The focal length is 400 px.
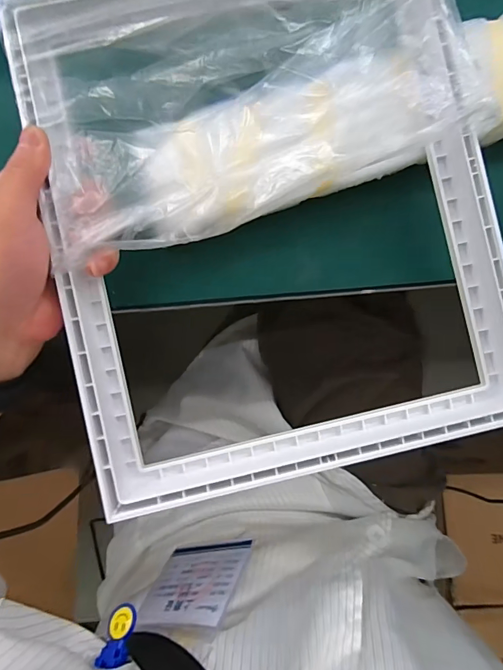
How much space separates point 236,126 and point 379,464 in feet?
1.193

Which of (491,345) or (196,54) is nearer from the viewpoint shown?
(196,54)

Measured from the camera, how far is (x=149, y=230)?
0.756 ft

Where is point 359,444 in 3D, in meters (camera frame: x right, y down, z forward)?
(0.067, 0.066, 0.259)

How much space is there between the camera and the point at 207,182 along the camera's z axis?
22.2 centimetres

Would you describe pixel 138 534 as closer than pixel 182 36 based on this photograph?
No

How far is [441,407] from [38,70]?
0.336 metres

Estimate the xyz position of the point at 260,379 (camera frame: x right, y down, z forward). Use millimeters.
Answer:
(11, 46, 460)

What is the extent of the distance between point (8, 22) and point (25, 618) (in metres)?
0.345

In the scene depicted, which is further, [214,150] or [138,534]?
[138,534]

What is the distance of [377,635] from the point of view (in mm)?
266

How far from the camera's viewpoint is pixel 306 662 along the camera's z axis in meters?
0.245

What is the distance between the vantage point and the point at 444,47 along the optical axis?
23.7 cm

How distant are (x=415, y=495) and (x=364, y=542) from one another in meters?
0.116

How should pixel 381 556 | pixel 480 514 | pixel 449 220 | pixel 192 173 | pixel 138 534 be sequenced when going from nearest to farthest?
pixel 192 173
pixel 449 220
pixel 381 556
pixel 138 534
pixel 480 514

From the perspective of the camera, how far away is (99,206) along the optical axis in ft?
0.757

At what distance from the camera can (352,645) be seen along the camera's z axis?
26.5 centimetres

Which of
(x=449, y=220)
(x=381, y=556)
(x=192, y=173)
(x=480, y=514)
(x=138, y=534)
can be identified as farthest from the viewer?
(x=480, y=514)

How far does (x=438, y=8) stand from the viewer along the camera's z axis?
0.233 m

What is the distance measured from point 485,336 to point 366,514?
237 millimetres

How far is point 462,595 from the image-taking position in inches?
28.54

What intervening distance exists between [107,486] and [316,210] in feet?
0.769

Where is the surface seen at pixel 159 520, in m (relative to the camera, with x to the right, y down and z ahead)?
(-0.093, 0.185, 0.433)
